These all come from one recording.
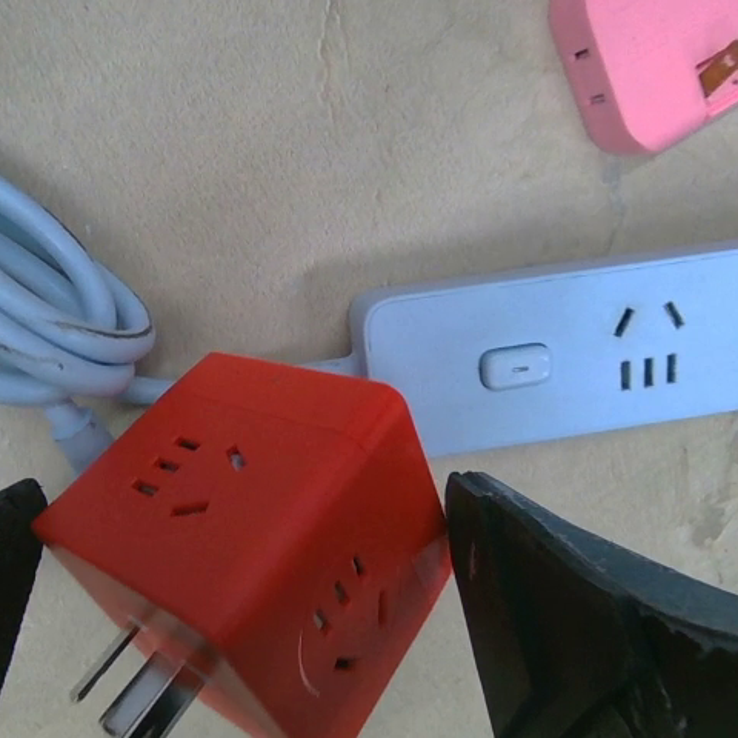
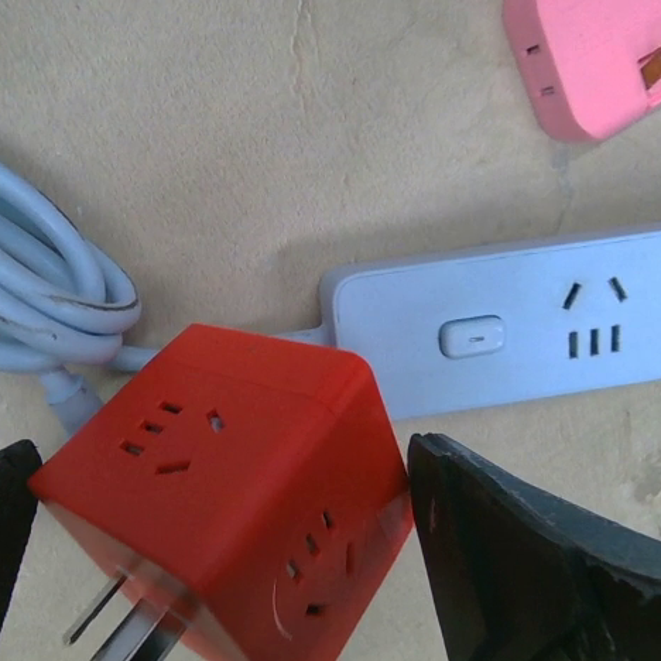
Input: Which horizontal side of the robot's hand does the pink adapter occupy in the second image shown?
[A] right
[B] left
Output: A
